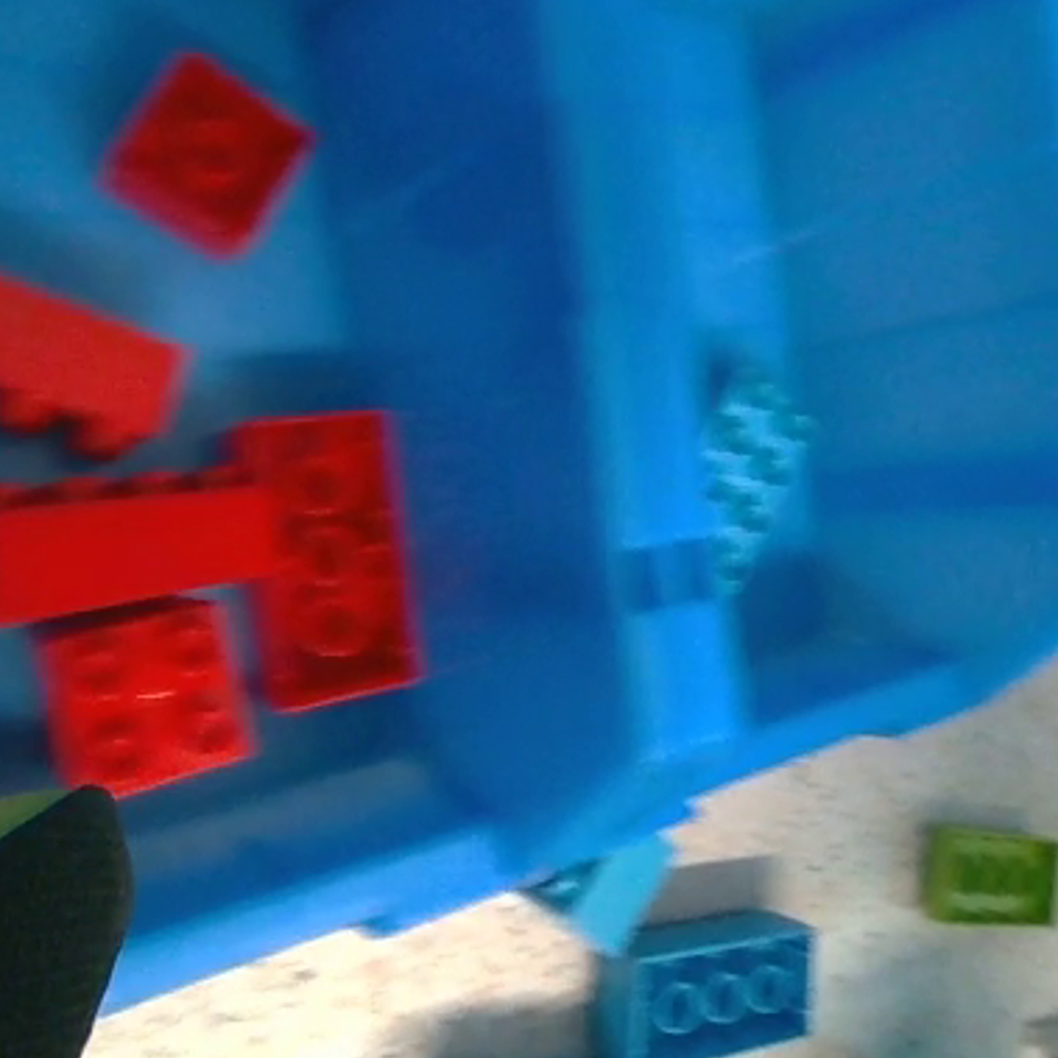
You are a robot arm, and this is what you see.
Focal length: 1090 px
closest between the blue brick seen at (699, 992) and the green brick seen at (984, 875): the blue brick
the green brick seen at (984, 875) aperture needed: 3.2 cm
